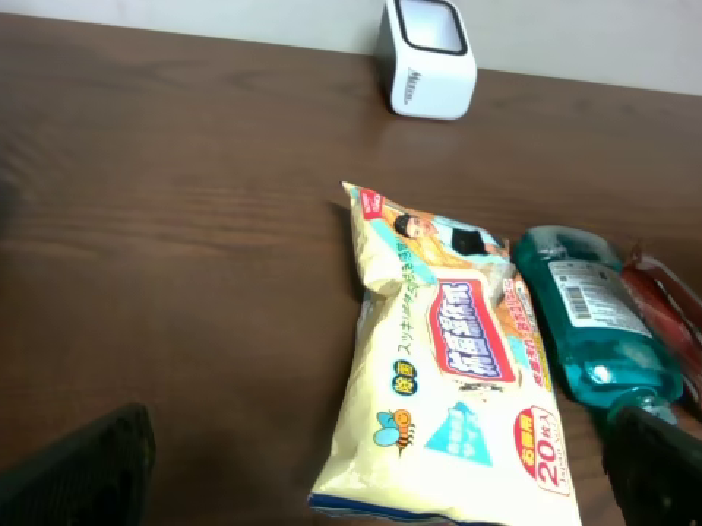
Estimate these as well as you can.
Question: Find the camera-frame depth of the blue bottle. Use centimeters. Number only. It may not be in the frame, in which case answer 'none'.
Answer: 27.6

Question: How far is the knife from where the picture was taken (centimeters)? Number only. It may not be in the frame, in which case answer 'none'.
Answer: none

